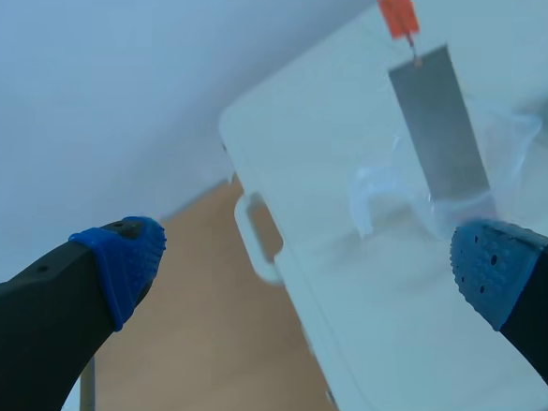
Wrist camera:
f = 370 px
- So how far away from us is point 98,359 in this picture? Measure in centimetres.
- 72.6 cm
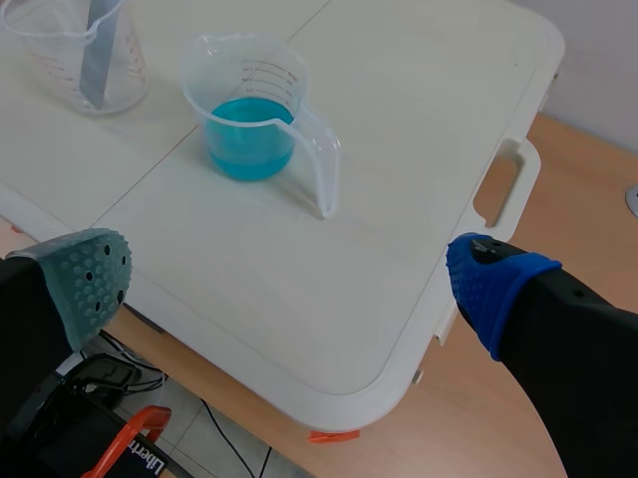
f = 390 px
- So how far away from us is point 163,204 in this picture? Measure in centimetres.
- 32.7 cm
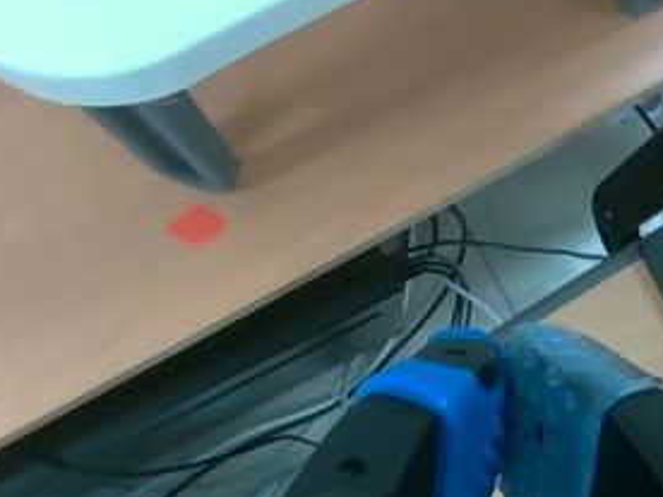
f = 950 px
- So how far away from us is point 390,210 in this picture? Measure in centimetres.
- 48.4 cm
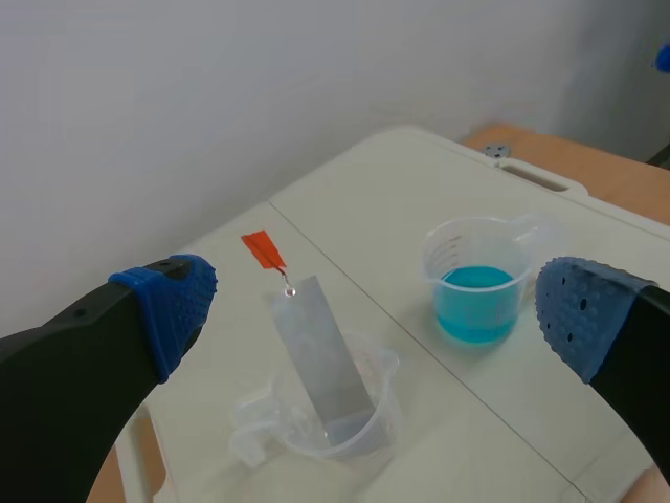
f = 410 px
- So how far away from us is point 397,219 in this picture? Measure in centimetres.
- 52.7 cm
